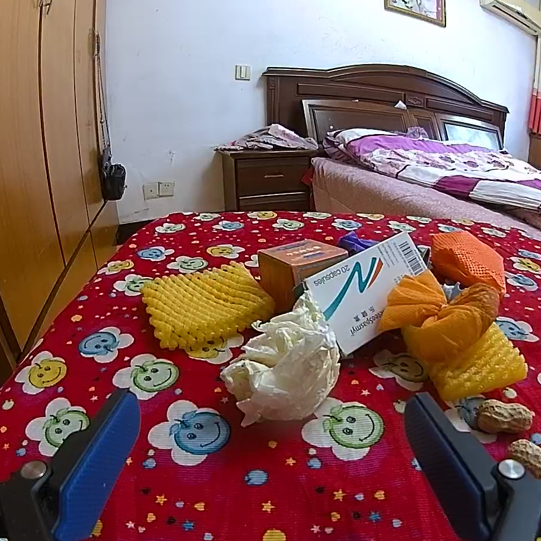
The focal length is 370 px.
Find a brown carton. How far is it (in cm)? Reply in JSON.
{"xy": [298, 263], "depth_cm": 22.2}
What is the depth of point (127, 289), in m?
0.291
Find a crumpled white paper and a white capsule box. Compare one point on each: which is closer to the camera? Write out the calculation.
Crumpled white paper: pixel (286, 365), depth ≈ 15.1 cm
White capsule box: pixel (357, 287), depth ≈ 20.8 cm
Depths: 15.1 < 20.8
Closer to the camera: crumpled white paper
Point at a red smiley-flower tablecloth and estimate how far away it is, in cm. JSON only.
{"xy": [266, 502], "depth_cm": 12.9}
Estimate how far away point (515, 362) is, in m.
0.163
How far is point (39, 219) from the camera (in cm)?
67.4
